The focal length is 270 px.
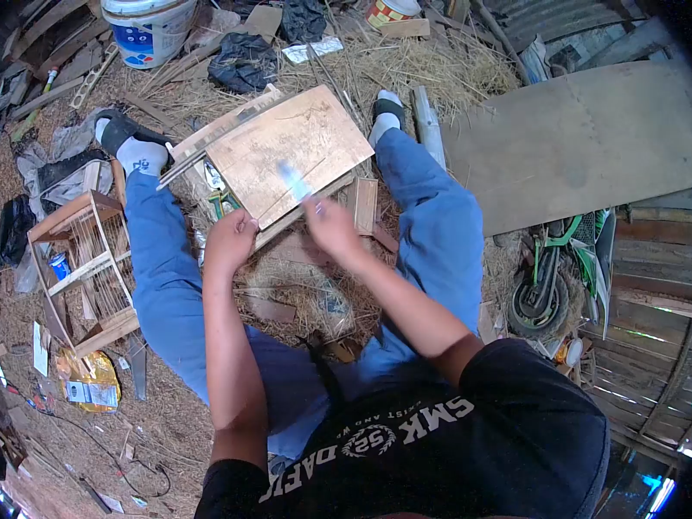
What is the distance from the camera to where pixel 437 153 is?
0.833 m

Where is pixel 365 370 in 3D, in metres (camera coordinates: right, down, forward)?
(0.037, 0.201, 0.453)

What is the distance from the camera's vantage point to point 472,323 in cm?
48.1

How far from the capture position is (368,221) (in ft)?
2.563

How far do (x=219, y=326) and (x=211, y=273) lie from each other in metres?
0.077

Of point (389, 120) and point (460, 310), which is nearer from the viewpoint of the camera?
point (460, 310)

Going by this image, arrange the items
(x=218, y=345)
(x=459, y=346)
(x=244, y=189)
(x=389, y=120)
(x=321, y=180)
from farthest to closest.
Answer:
(x=389, y=120) → (x=321, y=180) → (x=244, y=189) → (x=459, y=346) → (x=218, y=345)

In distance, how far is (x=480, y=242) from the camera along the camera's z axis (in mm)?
474

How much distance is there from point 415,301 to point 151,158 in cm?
68.3

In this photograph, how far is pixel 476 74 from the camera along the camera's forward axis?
0.879 m

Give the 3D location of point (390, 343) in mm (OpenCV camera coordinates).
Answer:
(87, 162, 493)

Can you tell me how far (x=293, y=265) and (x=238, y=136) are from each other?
392mm

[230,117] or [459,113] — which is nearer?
[230,117]

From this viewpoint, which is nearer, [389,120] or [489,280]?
[389,120]

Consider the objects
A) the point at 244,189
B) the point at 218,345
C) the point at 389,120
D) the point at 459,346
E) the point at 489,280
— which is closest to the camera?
the point at 218,345

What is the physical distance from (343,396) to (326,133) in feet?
1.614

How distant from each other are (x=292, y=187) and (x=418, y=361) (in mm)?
383

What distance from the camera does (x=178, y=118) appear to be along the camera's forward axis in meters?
0.583

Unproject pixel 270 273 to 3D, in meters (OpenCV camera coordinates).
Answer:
(-0.203, 0.039, 0.698)

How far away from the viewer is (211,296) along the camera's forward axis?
1.111 feet

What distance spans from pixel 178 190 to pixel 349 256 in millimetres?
545

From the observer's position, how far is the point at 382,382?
412 millimetres

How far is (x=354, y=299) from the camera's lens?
2.696 ft
